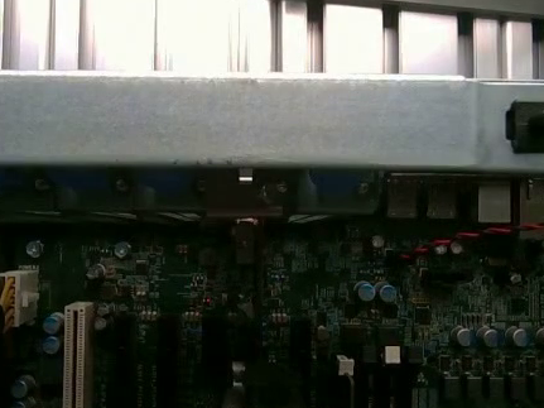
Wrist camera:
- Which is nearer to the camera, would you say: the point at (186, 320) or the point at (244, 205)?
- the point at (244, 205)
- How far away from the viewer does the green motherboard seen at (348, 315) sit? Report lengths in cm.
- roughly 23.4 cm
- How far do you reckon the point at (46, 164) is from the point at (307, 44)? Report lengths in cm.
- roughly 20.3 cm
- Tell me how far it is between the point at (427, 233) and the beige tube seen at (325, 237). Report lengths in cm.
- not in this picture
